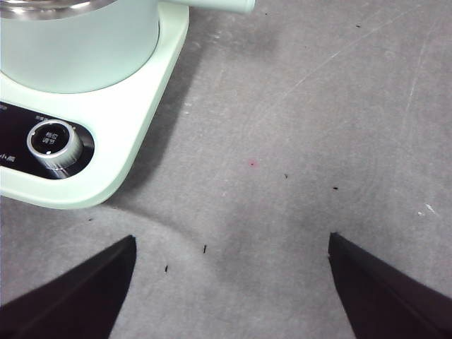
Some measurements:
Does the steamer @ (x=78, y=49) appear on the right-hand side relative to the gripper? No
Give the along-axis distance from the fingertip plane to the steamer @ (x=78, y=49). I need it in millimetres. 144 millimetres
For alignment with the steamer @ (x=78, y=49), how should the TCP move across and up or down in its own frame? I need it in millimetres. Left: 112 millimetres, up: 69 millimetres
